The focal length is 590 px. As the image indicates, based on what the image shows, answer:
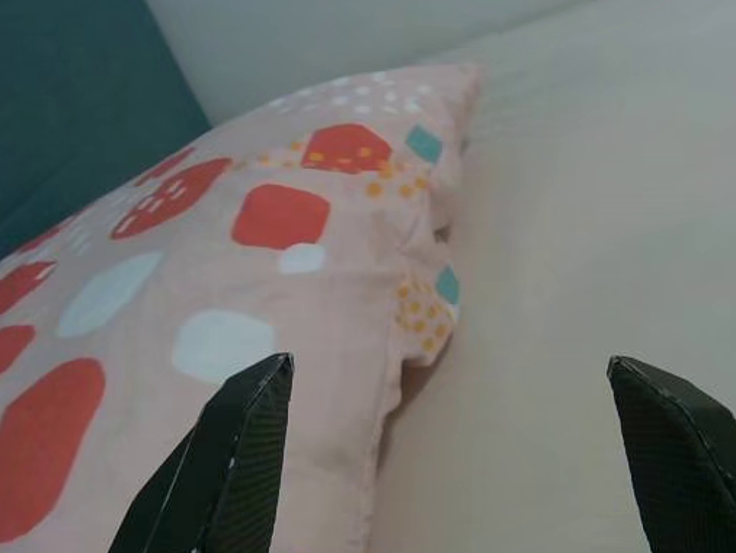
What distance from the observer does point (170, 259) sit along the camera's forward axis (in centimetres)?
30.7

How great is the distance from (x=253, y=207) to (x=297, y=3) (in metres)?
0.645

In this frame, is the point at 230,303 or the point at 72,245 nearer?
the point at 230,303

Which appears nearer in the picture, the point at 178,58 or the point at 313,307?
the point at 313,307

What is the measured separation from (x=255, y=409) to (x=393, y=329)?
7.90 inches

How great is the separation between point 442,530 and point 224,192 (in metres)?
0.220

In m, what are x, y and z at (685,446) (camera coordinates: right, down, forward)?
(0.044, 0.023, 0.079)

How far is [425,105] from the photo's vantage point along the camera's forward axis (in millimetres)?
471

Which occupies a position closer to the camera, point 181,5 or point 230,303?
point 230,303

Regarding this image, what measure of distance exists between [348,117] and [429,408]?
0.744ft

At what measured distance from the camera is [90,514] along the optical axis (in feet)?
0.694

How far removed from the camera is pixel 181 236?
32.4 centimetres

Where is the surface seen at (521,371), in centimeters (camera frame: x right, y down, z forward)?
(8.3, 5.2, 31.7)

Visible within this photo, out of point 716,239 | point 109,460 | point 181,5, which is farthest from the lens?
point 181,5

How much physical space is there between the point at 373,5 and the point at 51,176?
0.496m

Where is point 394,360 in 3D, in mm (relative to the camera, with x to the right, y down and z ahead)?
(13, 39, 277)

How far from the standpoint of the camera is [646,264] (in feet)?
1.184

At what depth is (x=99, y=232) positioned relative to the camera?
0.381m

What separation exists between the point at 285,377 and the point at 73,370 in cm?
19.0

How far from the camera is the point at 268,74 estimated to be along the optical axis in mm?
917

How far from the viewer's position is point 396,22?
87.3cm

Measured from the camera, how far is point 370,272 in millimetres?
303

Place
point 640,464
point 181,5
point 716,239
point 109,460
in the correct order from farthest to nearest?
point 181,5
point 716,239
point 109,460
point 640,464
